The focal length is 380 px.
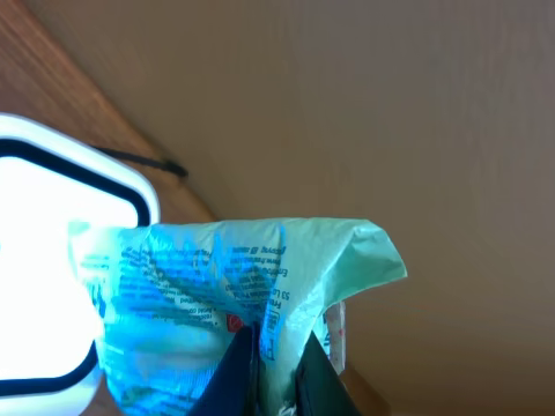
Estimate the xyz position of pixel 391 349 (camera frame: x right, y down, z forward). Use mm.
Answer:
(144, 179, 472)

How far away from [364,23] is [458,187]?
0.127 metres

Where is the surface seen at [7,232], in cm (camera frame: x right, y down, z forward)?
(-9.1, 0.8, 12.6)

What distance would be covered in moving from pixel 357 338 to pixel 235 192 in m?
0.274

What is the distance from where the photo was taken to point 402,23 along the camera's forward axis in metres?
0.180

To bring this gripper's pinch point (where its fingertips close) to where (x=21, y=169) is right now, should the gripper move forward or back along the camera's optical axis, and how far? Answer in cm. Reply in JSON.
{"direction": "forward", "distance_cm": 3.2}

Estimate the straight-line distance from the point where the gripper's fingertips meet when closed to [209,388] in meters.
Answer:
0.034

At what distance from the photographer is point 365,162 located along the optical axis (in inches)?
9.90

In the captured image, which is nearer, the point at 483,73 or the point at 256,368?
the point at 256,368

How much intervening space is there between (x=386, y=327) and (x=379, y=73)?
0.319 meters

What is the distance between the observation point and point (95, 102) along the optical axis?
25.1cm

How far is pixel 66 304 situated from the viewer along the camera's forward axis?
0.473ft

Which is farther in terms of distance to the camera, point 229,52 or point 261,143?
point 261,143

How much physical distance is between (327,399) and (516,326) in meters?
0.378

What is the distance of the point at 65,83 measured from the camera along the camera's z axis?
0.768ft

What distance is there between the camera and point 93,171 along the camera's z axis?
0.147m

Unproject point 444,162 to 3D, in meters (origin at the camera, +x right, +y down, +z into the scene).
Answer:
(0.105, -0.029, 0.235)

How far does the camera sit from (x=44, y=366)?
141 mm

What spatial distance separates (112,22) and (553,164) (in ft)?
0.885

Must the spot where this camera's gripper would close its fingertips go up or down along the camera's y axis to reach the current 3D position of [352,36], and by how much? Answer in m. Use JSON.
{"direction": "up", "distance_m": 0.122}

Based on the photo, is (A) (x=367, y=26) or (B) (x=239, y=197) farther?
(B) (x=239, y=197)

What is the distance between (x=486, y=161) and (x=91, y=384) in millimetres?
240

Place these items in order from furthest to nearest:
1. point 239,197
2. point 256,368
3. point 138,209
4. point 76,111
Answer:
point 239,197 → point 76,111 → point 138,209 → point 256,368

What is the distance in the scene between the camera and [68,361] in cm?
14.8

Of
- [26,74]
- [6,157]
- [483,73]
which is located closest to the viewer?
[6,157]

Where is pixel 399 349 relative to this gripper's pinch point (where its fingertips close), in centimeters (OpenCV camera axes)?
(15.2, 14.2, 37.0)

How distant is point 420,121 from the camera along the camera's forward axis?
0.218m
